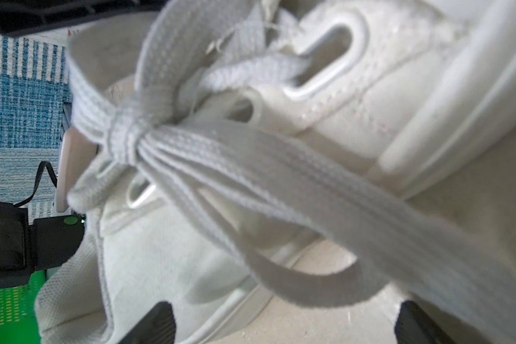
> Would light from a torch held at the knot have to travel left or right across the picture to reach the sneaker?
Right
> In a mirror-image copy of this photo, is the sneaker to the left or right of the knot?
Left
